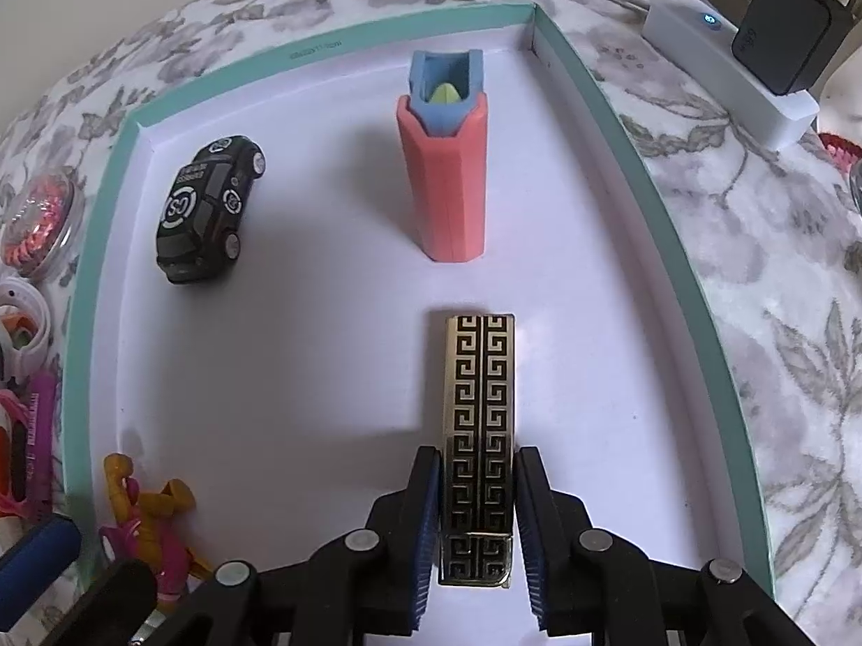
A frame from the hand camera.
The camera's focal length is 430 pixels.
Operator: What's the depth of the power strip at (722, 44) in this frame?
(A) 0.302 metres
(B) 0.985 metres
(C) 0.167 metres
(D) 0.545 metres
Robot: C
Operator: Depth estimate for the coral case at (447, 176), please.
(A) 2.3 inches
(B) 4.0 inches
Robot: B
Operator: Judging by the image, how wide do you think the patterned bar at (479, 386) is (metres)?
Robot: 0.020 metres
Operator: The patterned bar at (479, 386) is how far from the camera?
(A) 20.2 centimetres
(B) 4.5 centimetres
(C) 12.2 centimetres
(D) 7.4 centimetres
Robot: C
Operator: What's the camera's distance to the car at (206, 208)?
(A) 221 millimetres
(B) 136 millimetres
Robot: B
